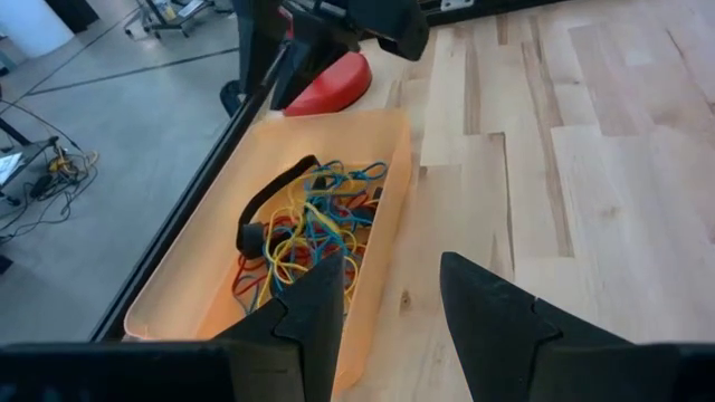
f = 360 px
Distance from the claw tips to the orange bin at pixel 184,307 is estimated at 29.4 centimeters.
